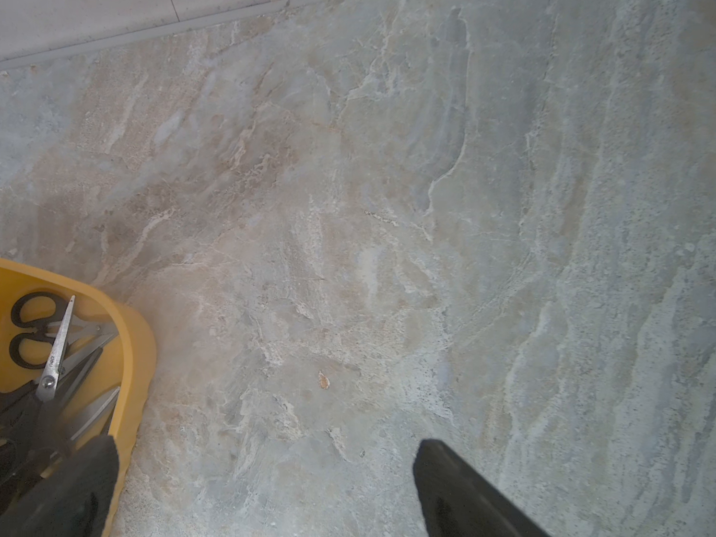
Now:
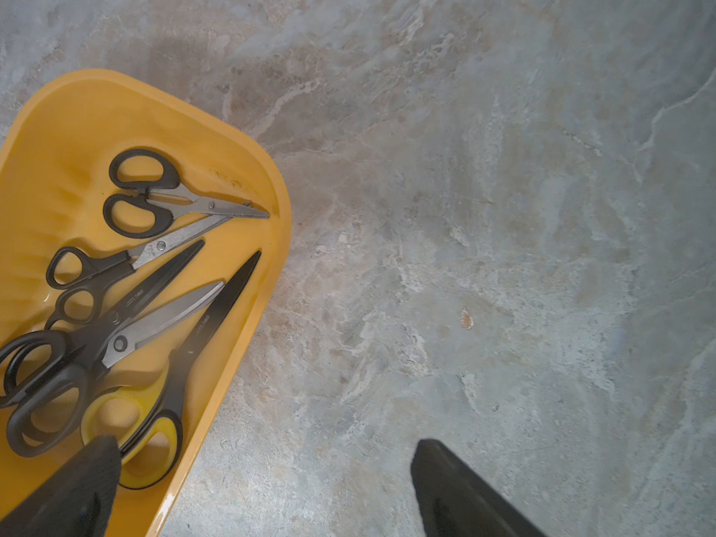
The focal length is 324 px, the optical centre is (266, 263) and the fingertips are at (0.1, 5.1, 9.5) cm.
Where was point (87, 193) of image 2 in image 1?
out of view
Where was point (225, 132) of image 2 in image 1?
[82, 289]
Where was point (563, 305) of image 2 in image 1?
[397, 352]
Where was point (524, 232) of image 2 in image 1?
[354, 297]
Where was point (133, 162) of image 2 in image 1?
[31, 303]
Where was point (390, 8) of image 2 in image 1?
[218, 143]
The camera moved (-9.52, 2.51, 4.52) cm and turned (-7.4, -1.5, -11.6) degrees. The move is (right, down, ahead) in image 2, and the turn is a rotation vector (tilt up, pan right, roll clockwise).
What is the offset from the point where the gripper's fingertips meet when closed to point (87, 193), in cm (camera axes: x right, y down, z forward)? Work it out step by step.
Match in image 1: out of view, so can't triangulate
Estimated depth ≈ 23.7 cm
Right of the camera ≈ -13.1 cm
Down from the camera ≈ -4.8 cm
From the fingertips = (right, down, depth) - fingertips = (-13.1, -4.8, 23.7) - (0.1, 5.1, 9.5) = (-13.2, -9.9, 14.2) cm
Between the fingers? no
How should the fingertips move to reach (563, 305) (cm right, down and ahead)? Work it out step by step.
Match in image 1: (397, 352)
Lens distortion: small
Without the rotation = (397, 352) rotated by (7.4, 1.5, 11.6) degrees = (387, 334)
Shift in x = 387 - 563 = -176 px
Pixels from centre = 387 - 266 = 121 px
Depth = (focal length * move right - pixels from centre * move ahead) / shift = (324 * (-9.52) - 121 * 4.52) / (-176) = (-3084.48 - 546.92) / (-176) = -3631.4 / (-176) = 20.6 cm
Right of the camera ≈ 19.0 cm
Down from the camera ≈ 2.5 cm
From the fingertips = (right, down, depth) - fingertips = (19.0, 2.5, 20.6) - (0.1, 5.1, 9.5) = (18.9, -2.6, 11.1) cm
Between the fingers? no
